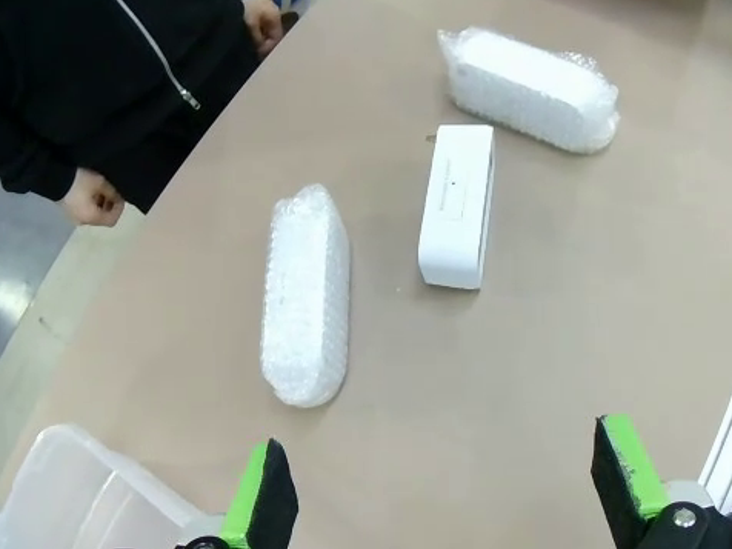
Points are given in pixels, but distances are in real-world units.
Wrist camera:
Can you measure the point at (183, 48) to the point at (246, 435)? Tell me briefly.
Somewhere around 46.8cm.
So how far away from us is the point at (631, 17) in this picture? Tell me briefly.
I'd say 56.0cm.
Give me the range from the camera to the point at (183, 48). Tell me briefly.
Roughly 63.2cm from the viewpoint.
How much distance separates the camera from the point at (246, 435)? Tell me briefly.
Around 47.1cm.
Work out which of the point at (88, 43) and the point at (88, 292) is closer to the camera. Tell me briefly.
The point at (88, 43), it seems.
